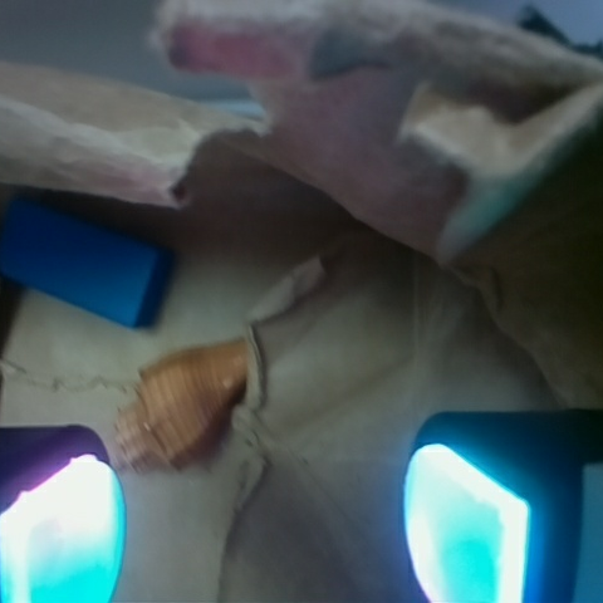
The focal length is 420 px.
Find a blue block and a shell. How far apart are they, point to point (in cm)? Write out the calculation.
Blue block: pixel (96, 269), depth ~ 14.4 cm
Shell: pixel (187, 392), depth ~ 12.8 cm
Difference in the image plane ~ 5.3 cm
Depth difference = 14.4 - 12.8 = 1.6 cm
Distance = sqrt(difference in the image plane**2 + depth difference**2) = sqrt(5.3**2 + 1.6**2) = 5.5 cm
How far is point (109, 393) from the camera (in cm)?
15.8
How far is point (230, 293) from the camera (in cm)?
15.2
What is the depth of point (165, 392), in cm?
12.7
